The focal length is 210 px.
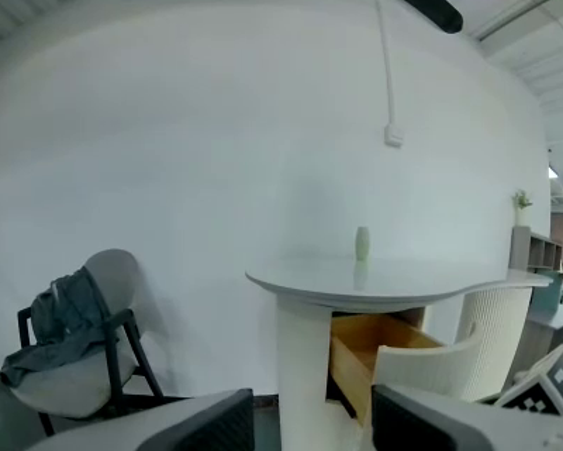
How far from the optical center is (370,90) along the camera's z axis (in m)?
0.915

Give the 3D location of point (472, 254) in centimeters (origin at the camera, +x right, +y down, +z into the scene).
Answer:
(109.9, 10.7, 94.3)

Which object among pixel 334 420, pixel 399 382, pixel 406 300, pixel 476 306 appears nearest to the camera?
pixel 399 382

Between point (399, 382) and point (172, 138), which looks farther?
point (172, 138)

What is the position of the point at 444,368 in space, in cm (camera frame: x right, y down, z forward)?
(21.2, 17.5, 18.3)

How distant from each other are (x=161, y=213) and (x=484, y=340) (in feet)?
4.535

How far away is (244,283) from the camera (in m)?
0.812

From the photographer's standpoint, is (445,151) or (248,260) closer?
(248,260)

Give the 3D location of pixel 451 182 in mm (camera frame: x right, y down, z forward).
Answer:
(882, -277, 945)

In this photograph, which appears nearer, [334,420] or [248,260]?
[334,420]

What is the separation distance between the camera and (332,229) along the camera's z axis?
2.823 feet

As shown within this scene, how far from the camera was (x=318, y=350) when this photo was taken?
0.360m

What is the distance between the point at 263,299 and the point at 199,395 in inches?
22.73

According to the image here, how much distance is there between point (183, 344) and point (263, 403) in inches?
18.70

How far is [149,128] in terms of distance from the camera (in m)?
0.807

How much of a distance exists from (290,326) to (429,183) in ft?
3.222

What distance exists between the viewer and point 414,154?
36.38 inches

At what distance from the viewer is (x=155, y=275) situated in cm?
78.0

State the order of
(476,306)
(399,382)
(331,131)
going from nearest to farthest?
(399,382), (476,306), (331,131)

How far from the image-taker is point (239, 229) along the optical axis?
0.823 m

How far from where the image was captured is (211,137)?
0.832 m

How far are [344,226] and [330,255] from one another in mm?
138

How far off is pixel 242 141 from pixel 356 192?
0.504 meters
